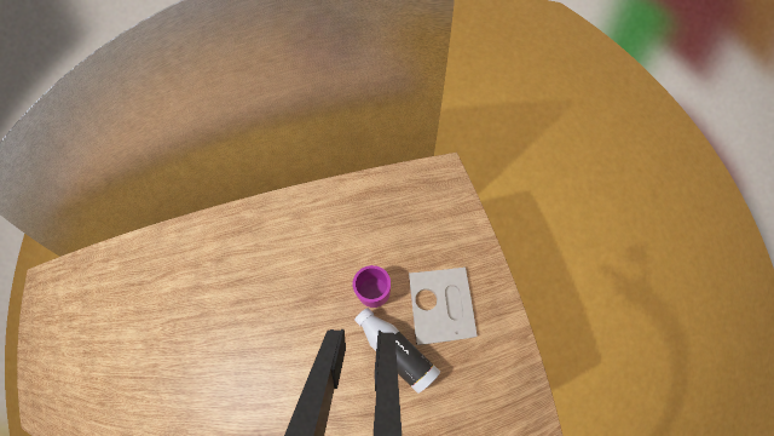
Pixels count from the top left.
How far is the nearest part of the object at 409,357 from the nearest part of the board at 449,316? ~1 cm
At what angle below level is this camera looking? ~61 deg
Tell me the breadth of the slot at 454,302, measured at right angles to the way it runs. ~3 cm
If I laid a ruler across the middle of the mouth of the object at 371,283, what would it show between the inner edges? ~5 cm
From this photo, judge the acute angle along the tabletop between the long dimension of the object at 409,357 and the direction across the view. ~47 deg
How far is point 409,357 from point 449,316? ~11 cm
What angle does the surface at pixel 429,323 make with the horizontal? ~0 deg
